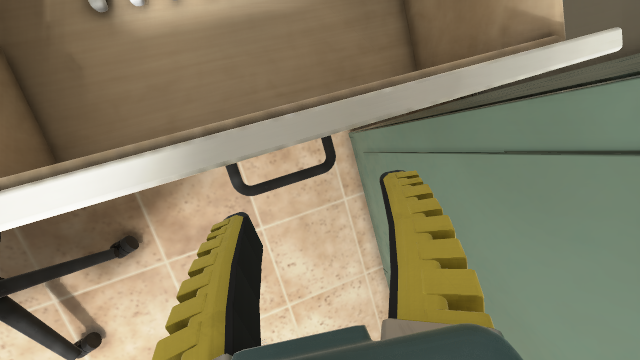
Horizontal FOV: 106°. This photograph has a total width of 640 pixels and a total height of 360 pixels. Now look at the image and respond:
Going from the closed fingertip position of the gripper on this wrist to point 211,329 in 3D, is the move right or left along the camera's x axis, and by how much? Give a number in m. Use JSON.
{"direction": "left", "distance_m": 0.030}

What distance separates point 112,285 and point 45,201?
2.889 feet

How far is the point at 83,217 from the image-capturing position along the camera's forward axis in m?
0.700

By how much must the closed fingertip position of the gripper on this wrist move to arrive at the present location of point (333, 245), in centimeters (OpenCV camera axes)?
(5.1, 22.2, 75.5)

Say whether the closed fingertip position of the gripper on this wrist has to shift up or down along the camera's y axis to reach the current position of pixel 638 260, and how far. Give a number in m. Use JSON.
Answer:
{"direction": "down", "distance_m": 0.050}

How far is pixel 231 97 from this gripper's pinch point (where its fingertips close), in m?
0.214

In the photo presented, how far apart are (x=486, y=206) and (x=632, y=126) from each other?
177 mm

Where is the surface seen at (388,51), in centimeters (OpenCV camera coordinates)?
(9.2, -17.2, 32.2)

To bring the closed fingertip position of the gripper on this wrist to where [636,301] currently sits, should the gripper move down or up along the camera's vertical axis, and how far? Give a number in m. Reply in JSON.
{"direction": "down", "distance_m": 0.092}

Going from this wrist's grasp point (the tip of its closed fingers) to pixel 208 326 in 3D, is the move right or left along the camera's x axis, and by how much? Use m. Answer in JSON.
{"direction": "left", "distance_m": 0.032}

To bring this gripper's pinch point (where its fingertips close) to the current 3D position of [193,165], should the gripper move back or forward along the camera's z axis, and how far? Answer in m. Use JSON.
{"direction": "back", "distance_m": 0.026}

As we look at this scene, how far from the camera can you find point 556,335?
1.019 feet

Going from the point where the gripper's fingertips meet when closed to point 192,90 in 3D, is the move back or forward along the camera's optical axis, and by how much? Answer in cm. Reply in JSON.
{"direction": "forward", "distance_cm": 13.5}

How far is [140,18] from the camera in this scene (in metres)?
0.255

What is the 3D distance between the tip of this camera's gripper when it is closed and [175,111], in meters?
0.232

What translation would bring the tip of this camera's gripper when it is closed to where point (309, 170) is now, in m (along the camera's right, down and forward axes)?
(-0.009, -0.030, 0.086)

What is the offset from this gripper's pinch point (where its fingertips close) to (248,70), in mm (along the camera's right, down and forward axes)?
(-83, -151, 146)

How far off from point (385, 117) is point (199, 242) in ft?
2.667

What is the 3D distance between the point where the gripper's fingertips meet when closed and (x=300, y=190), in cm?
70.5

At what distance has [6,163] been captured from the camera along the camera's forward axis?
203mm
